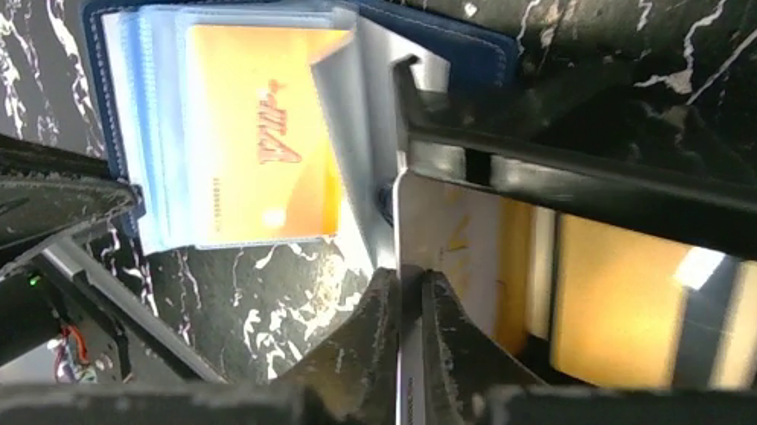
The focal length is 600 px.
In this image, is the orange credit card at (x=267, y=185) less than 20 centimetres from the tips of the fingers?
yes
